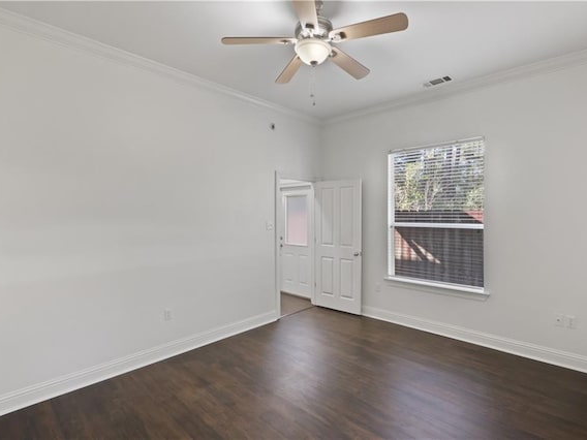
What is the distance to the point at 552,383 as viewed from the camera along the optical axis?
277 centimetres

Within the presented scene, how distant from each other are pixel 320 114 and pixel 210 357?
12.1ft

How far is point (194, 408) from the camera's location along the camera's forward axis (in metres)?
2.48

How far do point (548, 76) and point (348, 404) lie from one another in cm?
368

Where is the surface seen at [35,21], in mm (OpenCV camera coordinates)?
(-2031, -1569, 2550)

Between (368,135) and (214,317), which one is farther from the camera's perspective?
(368,135)

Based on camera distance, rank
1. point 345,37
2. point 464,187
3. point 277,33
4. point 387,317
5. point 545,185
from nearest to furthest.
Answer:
point 345,37 < point 277,33 < point 545,185 < point 464,187 < point 387,317

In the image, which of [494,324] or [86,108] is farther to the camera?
[494,324]

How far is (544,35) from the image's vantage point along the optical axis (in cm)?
269

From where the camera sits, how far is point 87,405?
255 centimetres

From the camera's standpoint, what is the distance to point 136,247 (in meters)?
3.19

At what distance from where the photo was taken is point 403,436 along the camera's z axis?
214 centimetres

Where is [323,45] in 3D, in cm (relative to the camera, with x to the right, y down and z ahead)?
(22, -125, 228)

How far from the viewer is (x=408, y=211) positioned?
4.30 meters

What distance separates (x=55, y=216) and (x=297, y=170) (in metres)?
3.08

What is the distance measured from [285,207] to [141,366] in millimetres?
3821

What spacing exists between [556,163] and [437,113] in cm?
140

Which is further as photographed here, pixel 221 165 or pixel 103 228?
pixel 221 165

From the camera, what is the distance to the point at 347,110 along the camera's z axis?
4.69 metres

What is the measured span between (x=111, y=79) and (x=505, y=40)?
361 cm

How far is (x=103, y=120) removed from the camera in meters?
2.97

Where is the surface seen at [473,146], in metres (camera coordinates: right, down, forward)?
(2.13, -0.87, 3.71)

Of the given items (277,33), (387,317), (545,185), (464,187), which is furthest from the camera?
(387,317)
